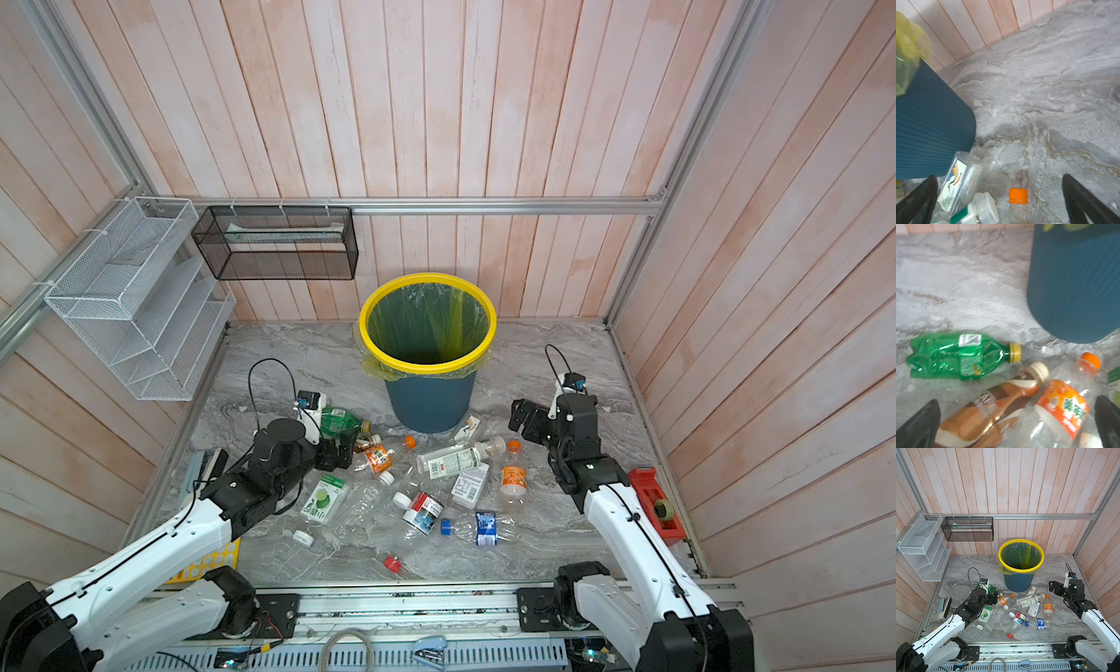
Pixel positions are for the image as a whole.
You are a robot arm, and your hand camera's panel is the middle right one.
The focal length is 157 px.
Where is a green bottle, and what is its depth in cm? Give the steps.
Location: (957, 356)
Endpoints: (912, 353), (1021, 359)
Size in the image = √((1021 - 912)² + (359 - 353)²) = 109 px
Actual size ≈ 15.2 cm
Depth = focal length × actual size / size in the image = 157 × 15.2 / 109 = 21.9 cm
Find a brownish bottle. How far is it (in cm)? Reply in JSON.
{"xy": [992, 405], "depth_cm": 18.2}
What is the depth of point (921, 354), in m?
0.210
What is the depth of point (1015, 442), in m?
0.210
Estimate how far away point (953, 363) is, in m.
0.222
